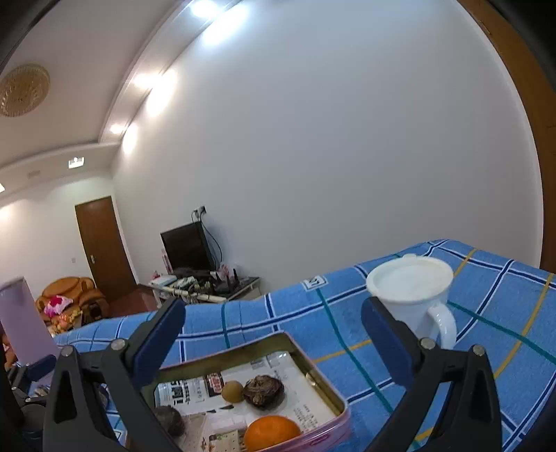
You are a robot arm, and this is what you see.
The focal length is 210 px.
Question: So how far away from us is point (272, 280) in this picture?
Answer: 1.567 meters

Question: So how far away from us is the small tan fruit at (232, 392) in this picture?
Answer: 0.186 meters

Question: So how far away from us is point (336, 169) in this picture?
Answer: 1.074 meters

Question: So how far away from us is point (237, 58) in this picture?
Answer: 1.176 meters

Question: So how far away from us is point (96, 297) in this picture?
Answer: 2.408 meters

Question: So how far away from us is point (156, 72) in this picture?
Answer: 1.666 meters

